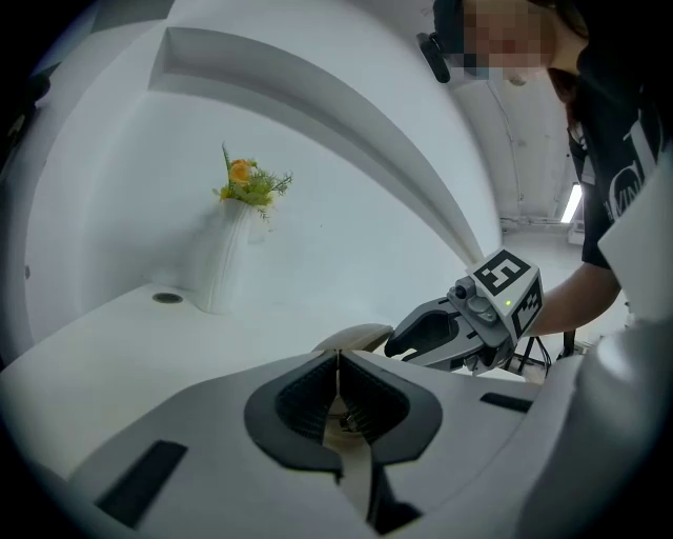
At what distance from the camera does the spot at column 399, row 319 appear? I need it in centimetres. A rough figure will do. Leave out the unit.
86
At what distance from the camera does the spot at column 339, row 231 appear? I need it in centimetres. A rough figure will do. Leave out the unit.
58
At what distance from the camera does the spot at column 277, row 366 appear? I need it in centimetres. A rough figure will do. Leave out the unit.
8
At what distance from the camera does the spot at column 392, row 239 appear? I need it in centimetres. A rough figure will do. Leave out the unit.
74
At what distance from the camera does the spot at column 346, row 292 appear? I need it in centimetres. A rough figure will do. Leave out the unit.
63
